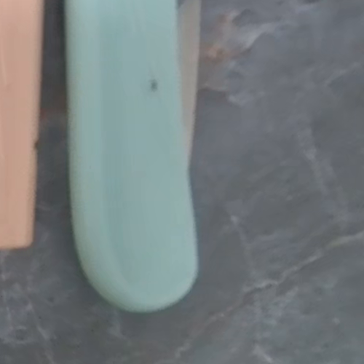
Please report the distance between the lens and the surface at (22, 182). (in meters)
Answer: Roughly 0.09 meters.
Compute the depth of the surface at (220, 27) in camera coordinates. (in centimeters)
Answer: The camera is 11 centimeters from the surface at (220, 27).
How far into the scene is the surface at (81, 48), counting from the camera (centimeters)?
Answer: The depth is 9 centimeters.
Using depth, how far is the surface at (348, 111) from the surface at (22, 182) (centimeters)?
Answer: Around 7 centimeters, point to point.
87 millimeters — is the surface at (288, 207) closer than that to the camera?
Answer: no
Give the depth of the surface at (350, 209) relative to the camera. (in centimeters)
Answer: Its depth is about 12 centimeters.
